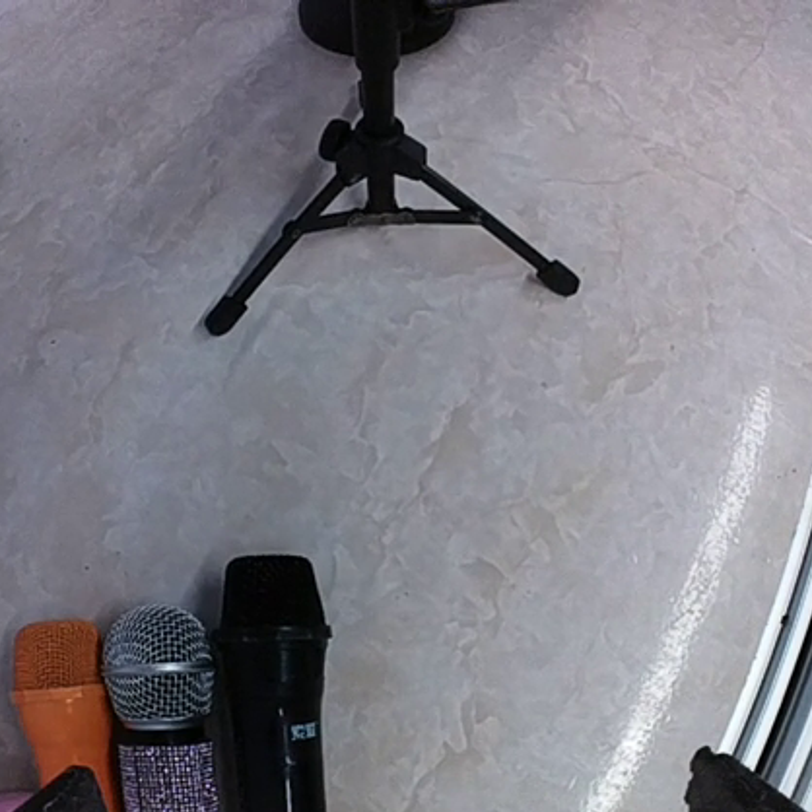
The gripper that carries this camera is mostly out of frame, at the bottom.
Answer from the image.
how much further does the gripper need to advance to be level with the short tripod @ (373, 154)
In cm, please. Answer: 28
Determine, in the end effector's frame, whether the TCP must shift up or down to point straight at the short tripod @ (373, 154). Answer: up
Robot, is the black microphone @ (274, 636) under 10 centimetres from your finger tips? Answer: No.
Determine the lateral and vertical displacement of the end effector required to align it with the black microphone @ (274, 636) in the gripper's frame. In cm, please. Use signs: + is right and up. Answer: [-5, -8]
